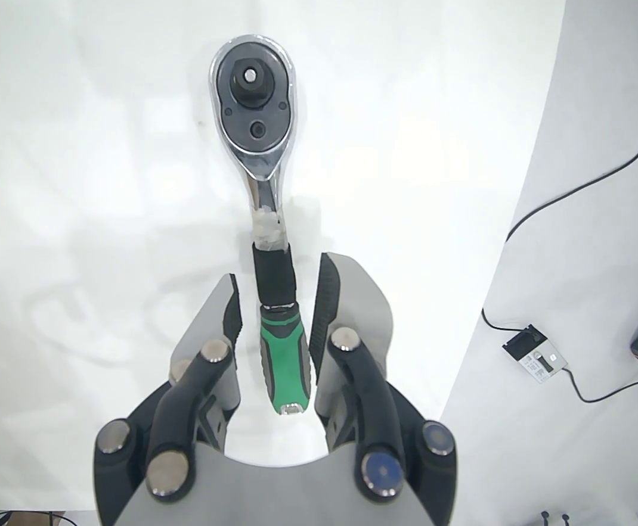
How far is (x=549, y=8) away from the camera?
122mm

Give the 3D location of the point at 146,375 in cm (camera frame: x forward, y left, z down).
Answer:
(17.9, 11.4, 7.6)

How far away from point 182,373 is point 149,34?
0.123m

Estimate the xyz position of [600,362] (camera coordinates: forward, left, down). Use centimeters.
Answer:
(137.1, -130.7, 46.2)

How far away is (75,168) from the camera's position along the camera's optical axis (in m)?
0.116

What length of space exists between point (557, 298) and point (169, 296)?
1.374m

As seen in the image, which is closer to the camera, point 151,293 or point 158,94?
point 158,94

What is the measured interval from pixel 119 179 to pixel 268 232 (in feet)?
0.239

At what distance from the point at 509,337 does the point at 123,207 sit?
134.5 centimetres

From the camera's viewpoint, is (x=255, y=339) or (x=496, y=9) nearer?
(x=496, y=9)

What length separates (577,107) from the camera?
836 mm

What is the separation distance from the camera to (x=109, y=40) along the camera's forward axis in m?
0.097

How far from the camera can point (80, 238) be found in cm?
13.0

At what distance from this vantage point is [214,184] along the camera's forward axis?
0.132m

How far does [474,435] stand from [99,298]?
174.0cm

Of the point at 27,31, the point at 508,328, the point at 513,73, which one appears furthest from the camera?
the point at 508,328

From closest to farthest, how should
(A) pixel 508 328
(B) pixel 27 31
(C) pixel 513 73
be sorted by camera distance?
(B) pixel 27 31
(C) pixel 513 73
(A) pixel 508 328

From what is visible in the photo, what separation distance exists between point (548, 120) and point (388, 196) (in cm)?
99.4

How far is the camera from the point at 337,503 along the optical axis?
0.059 m

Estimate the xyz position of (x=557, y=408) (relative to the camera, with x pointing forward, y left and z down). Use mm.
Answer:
(1454, -1167, 715)

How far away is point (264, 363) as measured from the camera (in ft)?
0.528

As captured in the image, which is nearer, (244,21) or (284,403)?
(244,21)

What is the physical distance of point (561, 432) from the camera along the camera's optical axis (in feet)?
5.149
